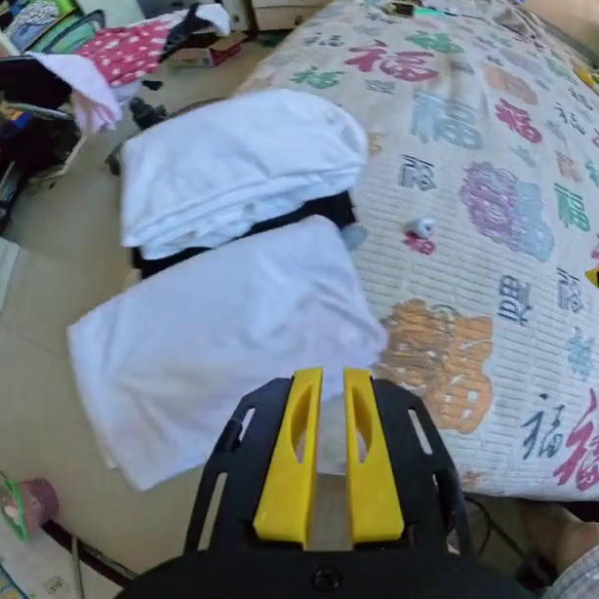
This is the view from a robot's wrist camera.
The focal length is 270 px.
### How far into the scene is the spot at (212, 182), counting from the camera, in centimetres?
29.7 cm.

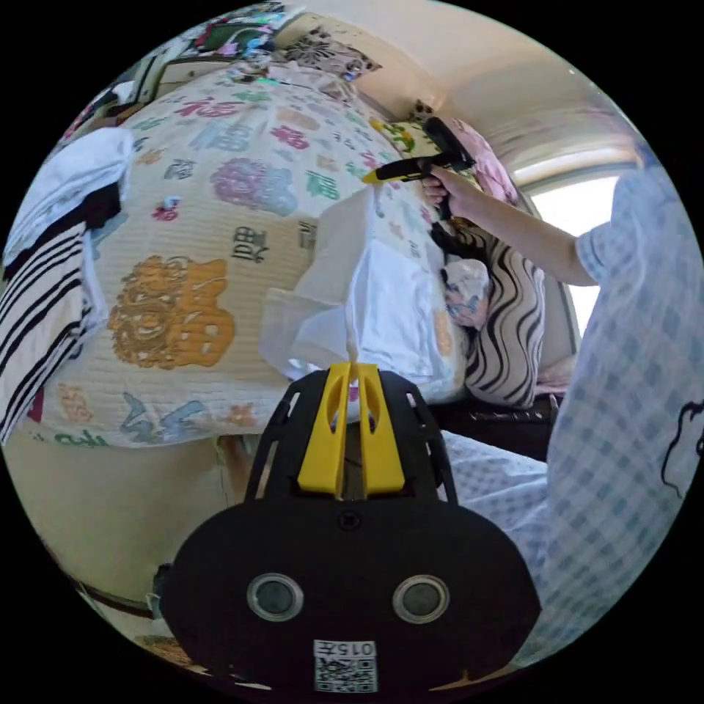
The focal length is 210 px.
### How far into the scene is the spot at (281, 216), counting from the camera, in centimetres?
35.8 cm.

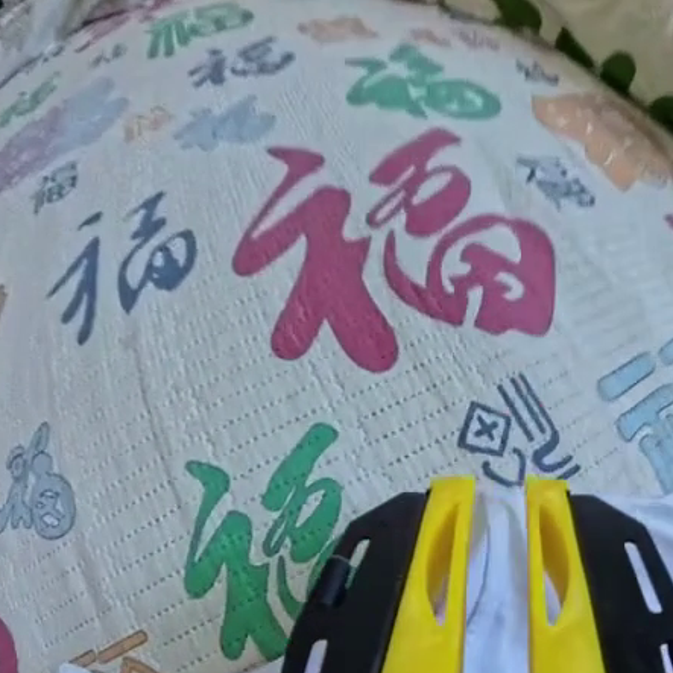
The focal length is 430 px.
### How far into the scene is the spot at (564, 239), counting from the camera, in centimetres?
32.1 cm.

